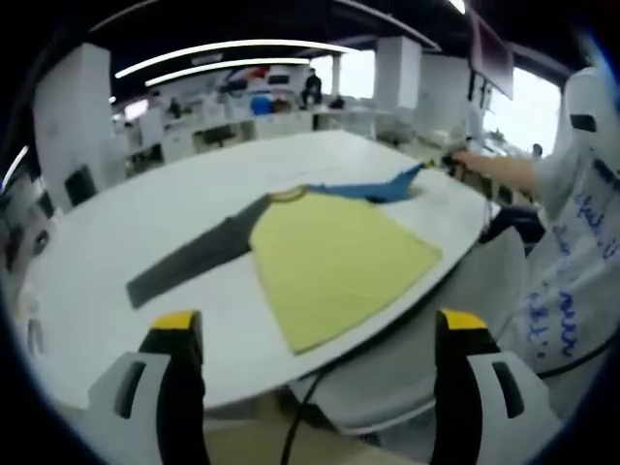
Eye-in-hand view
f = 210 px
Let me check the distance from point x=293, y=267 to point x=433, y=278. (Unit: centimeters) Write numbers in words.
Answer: twenty-eight centimetres
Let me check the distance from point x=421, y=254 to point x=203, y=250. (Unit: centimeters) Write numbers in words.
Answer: forty-nine centimetres
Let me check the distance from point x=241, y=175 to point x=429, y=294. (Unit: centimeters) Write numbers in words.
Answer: seventy-one centimetres
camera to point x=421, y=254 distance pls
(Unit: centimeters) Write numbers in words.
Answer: forty-one centimetres
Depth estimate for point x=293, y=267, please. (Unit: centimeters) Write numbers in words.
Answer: thirty-eight centimetres
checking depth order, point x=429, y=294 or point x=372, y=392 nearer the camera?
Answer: point x=372, y=392
